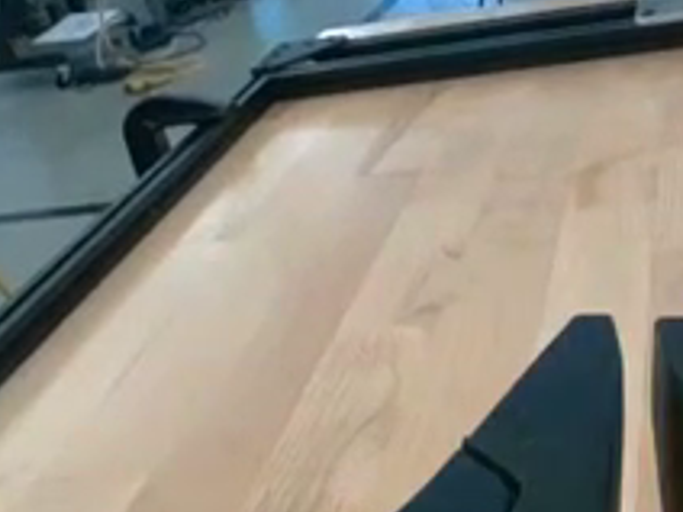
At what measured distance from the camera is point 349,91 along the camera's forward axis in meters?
0.807

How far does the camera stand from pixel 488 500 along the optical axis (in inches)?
2.67

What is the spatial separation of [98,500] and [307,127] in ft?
1.256

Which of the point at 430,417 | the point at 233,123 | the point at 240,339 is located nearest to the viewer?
the point at 430,417

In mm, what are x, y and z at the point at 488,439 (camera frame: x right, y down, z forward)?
(11, 13, 77)

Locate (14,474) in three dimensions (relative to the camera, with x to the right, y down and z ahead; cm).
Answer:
(-12.9, 8.8, 46.3)

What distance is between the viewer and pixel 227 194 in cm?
68.3

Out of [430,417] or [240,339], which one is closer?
[430,417]

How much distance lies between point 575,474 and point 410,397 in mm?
358

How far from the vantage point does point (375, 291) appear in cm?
51.6

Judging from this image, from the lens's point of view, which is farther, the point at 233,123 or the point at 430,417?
the point at 233,123

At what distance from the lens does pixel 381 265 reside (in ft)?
1.756

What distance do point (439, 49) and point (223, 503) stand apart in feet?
1.548

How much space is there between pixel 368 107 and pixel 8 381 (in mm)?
332

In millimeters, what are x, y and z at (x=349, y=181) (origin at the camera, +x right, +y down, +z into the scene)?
(7, -46, 650)

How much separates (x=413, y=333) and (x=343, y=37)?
471 millimetres

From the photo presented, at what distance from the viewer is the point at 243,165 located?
0.723m

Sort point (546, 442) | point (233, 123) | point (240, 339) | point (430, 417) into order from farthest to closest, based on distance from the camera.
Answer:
point (233, 123) → point (240, 339) → point (430, 417) → point (546, 442)

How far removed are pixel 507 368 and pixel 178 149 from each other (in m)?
0.376

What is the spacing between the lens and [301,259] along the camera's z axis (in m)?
0.570

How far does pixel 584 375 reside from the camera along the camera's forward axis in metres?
0.088

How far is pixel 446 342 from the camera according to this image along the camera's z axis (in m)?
0.455

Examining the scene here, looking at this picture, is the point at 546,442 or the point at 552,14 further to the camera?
the point at 552,14
